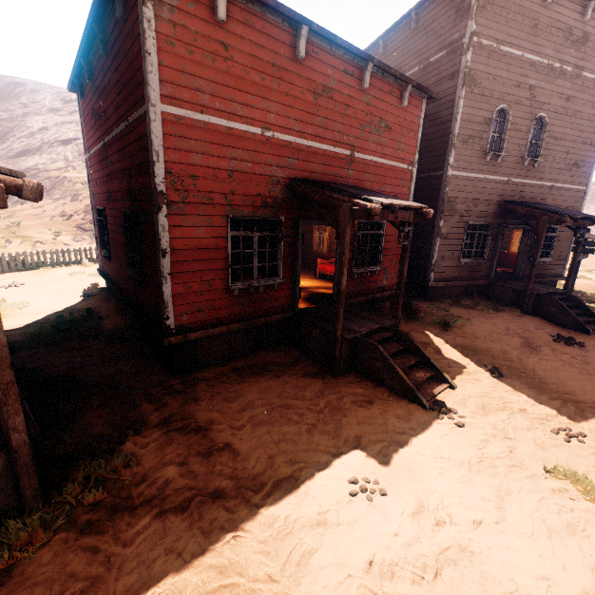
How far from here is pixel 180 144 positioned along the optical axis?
528 centimetres

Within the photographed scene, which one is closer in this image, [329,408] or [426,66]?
[329,408]

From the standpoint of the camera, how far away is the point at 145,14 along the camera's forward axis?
455cm

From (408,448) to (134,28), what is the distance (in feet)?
26.1

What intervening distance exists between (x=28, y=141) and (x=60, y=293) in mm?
45604

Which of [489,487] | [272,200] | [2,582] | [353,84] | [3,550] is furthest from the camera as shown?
[353,84]

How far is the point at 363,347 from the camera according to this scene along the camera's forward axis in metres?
6.57

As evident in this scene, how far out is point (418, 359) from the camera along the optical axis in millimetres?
6773

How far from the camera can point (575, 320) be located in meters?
10.3

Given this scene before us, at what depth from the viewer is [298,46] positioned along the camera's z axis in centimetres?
619

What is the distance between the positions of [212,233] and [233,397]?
321 cm

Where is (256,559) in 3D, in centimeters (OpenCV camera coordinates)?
(-42, 266, 308)

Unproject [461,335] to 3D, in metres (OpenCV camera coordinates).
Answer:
(4.69, 1.08, 8.69)

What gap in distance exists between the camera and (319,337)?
699 centimetres

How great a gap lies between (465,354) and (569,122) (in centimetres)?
1147

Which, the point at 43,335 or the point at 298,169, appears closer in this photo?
the point at 298,169

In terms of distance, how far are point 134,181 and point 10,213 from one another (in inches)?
1039

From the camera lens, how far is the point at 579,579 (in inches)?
119

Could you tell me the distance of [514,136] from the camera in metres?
11.3

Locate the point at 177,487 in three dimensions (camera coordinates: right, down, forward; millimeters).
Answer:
(-1521, 2400, 3847)

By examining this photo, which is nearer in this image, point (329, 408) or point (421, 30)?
point (329, 408)

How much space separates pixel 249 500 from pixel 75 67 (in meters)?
11.5

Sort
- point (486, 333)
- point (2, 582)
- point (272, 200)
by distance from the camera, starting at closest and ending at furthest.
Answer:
point (2, 582) → point (272, 200) → point (486, 333)
